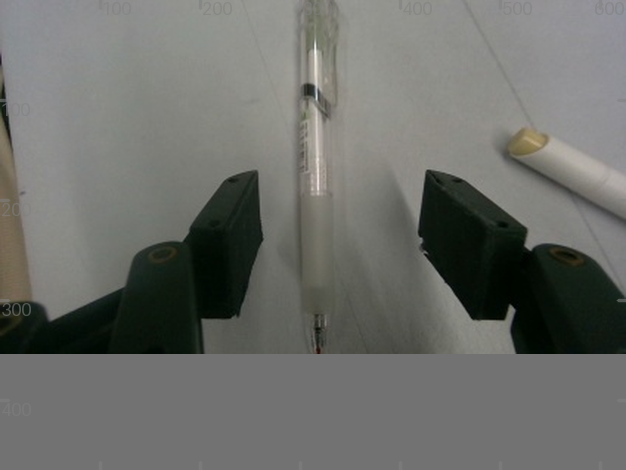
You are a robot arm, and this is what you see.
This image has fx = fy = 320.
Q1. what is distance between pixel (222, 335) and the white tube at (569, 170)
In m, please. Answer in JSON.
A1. {"value_m": 0.135}

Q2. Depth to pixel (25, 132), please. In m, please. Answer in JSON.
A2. {"value_m": 0.130}

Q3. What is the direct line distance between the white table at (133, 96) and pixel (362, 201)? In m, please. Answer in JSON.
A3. {"value_m": 0.103}

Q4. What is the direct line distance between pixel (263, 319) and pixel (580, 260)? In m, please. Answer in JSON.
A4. {"value_m": 0.093}

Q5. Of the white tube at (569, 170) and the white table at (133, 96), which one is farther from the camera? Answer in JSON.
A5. {"value": "white table"}

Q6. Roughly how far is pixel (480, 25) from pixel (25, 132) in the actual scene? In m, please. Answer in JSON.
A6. {"value_m": 0.194}

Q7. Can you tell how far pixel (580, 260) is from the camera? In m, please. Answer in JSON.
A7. {"value_m": 0.062}

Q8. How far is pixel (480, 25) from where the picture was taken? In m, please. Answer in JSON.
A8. {"value_m": 0.136}

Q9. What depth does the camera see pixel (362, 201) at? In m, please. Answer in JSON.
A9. {"value_m": 0.121}

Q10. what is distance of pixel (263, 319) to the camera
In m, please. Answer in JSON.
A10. {"value_m": 0.113}

